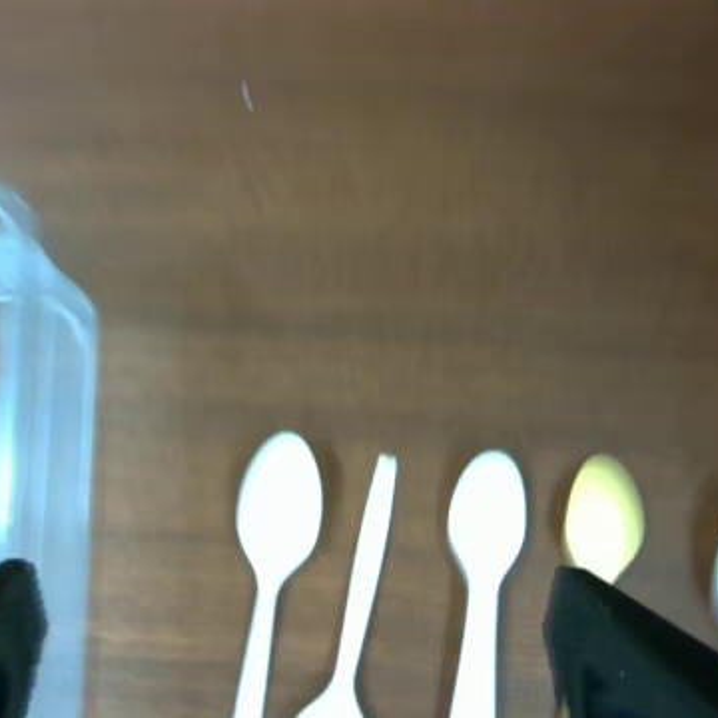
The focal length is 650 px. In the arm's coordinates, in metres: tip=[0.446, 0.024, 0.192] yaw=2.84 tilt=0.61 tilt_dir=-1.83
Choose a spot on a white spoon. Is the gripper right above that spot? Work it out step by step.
White spoon: pixel (280, 501)
Spot straight below the gripper: (306, 514)
Offset right in the picture ≈ -0.011 m
Offset up in the picture ≈ 0.006 m
Picture right, in the arm's axes = (cos(yaw), sin(yaw)) = (cos(2.84), sin(2.84)) = (-0.955, 0.297)
Picture up, in the arm's axes = (-sin(yaw), cos(yaw)) = (-0.297, -0.955)
Move = offset right × picture right + offset up × picture up = -0.011 × (-0.955, 0.297) + 0.006 × (-0.297, -0.955) = (0.009, -0.009) m
Goal = tip + move = (0.446, 0.024) + (0.009, -0.009) = (0.455, 0.015) m
Length of the move = √(0.009² + (-0.009)²) = 0.013 m
Lined up (within 0.02 m)? 0.013 < 0.02, so yes
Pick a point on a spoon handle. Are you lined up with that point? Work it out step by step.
Spoon handle: pixel (252, 687)
Spot straight below the gripper: (306, 514)
Offset right in the picture ≈ -0.024 m
Offset up in the picture ≈ -0.075 m
Picture right, in the arm's axes = (cos(yaw), sin(yaw)) = (cos(2.84), sin(2.84)) = (-0.955, 0.297)
Picture up, in the arm's axes = (-sin(yaw), cos(yaw)) = (-0.297, -0.955)
Move = offset right × picture right + offset up × picture up = -0.024 × (-0.955, 0.297) + (-0.075) × (-0.297, -0.955) = (0.045, 0.064) m
Goal = tip + move = (0.446, 0.024) + (0.045, 0.064) = (0.491, 0.088) m
Length of the move = √(0.045² + 0.064²) = 0.078 m
Lined up (within 0.02 m)? 0.078 ≥ 0.02, so no
